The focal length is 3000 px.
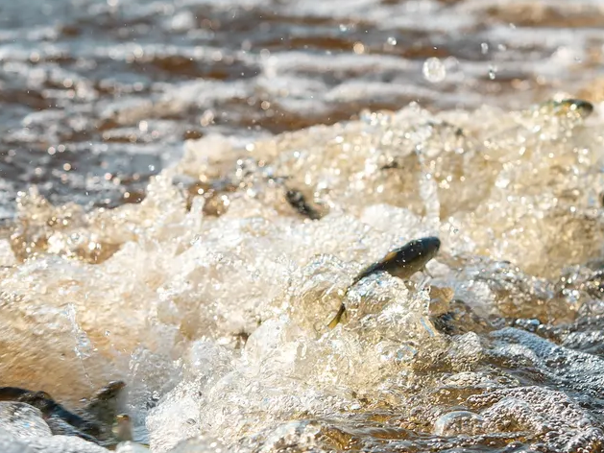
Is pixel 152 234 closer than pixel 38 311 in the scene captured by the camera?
No

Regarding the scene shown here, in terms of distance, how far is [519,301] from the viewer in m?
8.51

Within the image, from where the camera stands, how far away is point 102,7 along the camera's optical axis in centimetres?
1514

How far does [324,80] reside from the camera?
1315cm

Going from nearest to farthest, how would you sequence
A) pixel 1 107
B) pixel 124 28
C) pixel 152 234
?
pixel 152 234
pixel 1 107
pixel 124 28

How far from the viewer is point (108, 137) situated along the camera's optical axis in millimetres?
11628

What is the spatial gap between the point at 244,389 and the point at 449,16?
8251 mm

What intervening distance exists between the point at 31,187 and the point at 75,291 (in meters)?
2.30

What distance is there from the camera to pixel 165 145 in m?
11.5

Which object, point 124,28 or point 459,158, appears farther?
point 124,28

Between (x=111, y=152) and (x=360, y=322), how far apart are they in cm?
386

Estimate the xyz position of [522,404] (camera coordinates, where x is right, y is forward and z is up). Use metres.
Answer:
(0.52, 7.04, -0.42)

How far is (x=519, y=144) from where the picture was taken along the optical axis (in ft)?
33.5

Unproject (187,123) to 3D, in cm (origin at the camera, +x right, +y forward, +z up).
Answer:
(-46, 1200, 41)

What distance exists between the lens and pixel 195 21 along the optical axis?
14782 mm

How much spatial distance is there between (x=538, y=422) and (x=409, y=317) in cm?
82

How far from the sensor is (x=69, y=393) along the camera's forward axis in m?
7.27

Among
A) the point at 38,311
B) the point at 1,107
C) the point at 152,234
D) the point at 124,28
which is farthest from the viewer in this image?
the point at 124,28

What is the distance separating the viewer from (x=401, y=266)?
7904 millimetres

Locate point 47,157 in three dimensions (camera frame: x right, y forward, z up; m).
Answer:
(-0.94, 11.12, 0.25)

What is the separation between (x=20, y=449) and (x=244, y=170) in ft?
15.7

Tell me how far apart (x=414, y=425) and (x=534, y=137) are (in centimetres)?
353

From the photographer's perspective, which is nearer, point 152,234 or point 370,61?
point 152,234
